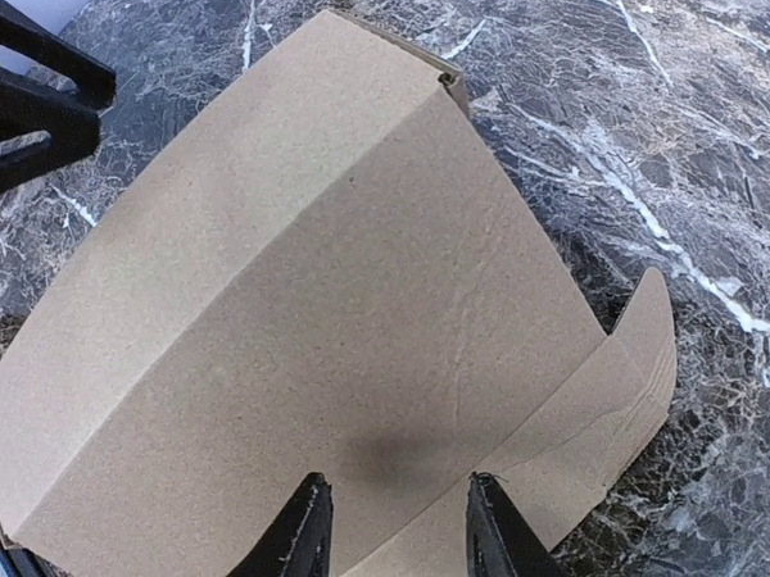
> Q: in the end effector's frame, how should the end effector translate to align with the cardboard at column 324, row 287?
Left: 0.016 m and up: 0.046 m
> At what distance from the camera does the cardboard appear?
0.089 m
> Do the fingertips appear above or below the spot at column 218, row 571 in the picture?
Above
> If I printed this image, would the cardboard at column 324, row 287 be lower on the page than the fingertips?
No
